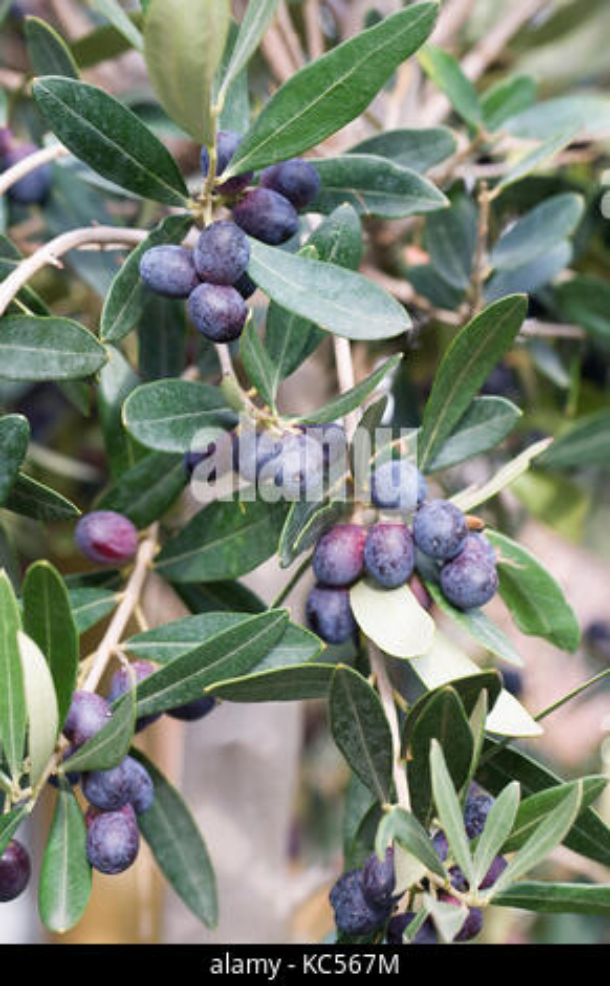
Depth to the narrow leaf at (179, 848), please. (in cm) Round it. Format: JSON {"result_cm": 50}
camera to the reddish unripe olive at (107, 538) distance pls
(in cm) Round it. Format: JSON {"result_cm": 49}
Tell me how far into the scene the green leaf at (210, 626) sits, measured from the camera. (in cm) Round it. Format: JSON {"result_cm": 45}
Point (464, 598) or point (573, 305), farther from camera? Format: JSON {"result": "point (573, 305)"}
